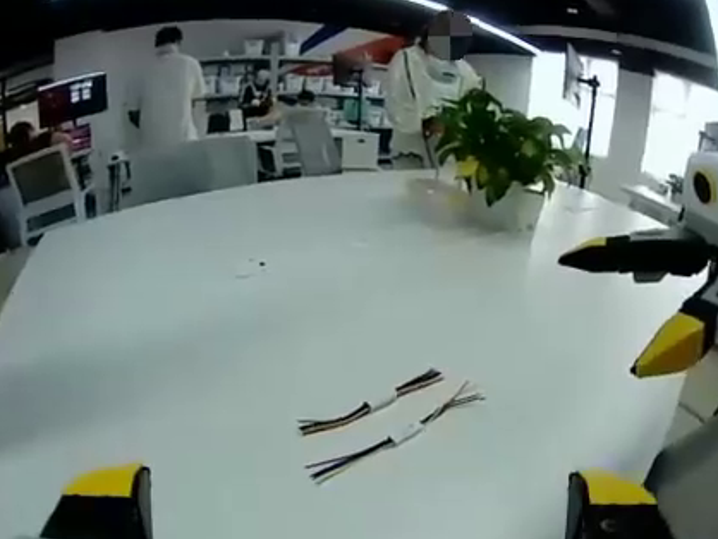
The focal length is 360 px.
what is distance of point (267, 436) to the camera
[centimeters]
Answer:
28 centimeters.
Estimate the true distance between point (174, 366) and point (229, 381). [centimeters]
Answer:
7 centimeters.
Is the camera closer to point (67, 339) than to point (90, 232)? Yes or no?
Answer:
Yes.
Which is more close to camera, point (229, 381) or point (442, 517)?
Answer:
Point (442, 517).
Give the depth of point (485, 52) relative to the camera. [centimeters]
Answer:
549 centimeters.
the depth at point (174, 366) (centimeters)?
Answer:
35 centimeters.
